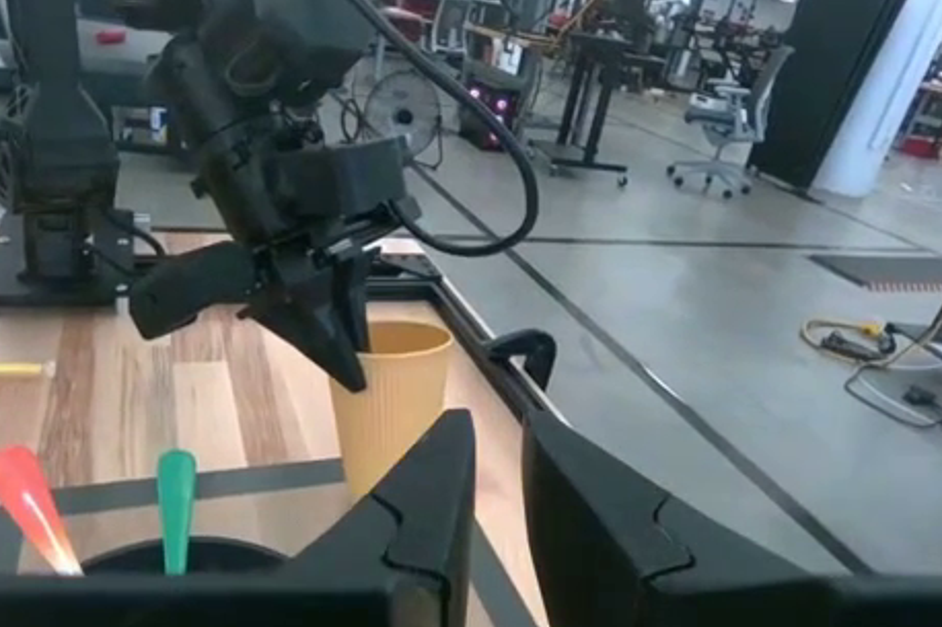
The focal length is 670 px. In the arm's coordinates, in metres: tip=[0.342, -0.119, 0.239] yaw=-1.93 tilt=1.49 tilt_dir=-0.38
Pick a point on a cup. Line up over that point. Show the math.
Cup: pixel (395, 393)
Spot straight below the gripper: below the picture
Gap right in the picture ≈ -0.009 m
Gap up in the picture ≈ 0.234 m
Picture right, in the arm's axes = (cos(yaw), sin(yaw)) = (cos(-1.93), sin(-1.93)) = (-0.352, -0.936)
Picture up, in the arm's axes = (-sin(yaw), cos(yaw)) = (0.936, -0.352)
Move = gap right × picture right + gap up × picture up = -0.009 × (-0.352, -0.936) + 0.234 × (0.936, -0.352) = (0.222, -0.074) m
Target = tip + move = (0.342, -0.119) + (0.222, -0.074) = (0.564, -0.193) m
Length of the move = √(0.222² + (-0.074)²) = 0.234 m
Lined up before moving (within 0.02 m)? 0.234 ≥ 0.02, so no
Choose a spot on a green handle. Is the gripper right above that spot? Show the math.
Green handle: pixel (175, 486)
Spot straight below the gripper: below the picture
Gap right in the picture ≈ -0.103 m
Gap up in the picture ≈ 0.149 m
Picture right, in the arm's axes = (cos(yaw), sin(yaw)) = (cos(-1.93), sin(-1.93)) = (-0.352, -0.936)
Picture up, in the arm's axes = (-sin(yaw), cos(yaw)) = (0.936, -0.352)
Move = gap right × picture right + gap up × picture up = -0.103 × (-0.352, -0.936) + 0.149 × (0.936, -0.352) = (0.176, 0.044) m
Target = tip + move = (0.342, -0.119) + (0.176, 0.044) = (0.518, -0.075) m
Length of the move = √(0.176² + 0.044²) = 0.181 m
Lined up (within 0.02 m)? 0.181 ≥ 0.02, so no
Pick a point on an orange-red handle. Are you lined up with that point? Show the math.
Orange-red handle: pixel (27, 502)
Spot straight below the gripper: below the picture
Gap right in the picture ≈ -0.155 m
Gap up in the picture ≈ 0.125 m
Picture right, in the arm's axes = (cos(yaw), sin(yaw)) = (cos(-1.93), sin(-1.93)) = (-0.352, -0.936)
Picture up, in the arm's axes = (-sin(yaw), cos(yaw)) = (0.936, -0.352)
Move = gap right × picture right + gap up × picture up = -0.155 × (-0.352, -0.936) + 0.125 × (0.936, -0.352) = (0.172, 0.101) m
Target = tip + move = (0.342, -0.119) + (0.172, 0.101) = (0.514, -0.018) m
Length of the move = √(0.172² + 0.101²) = 0.199 m
Lined up (within 0.02 m)? 0.199 ≥ 0.02, so no
